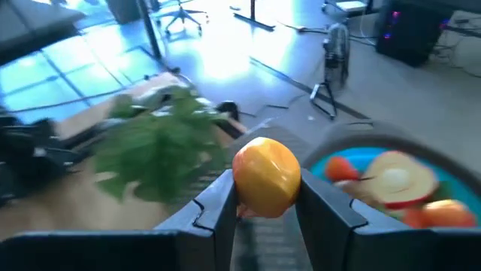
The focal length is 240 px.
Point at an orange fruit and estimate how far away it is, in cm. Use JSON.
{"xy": [266, 168], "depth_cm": 8.7}
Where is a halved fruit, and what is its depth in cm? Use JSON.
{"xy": [401, 183], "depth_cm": 22.7}
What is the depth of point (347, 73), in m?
1.952
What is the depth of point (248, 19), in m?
3.206
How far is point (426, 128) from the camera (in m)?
1.690
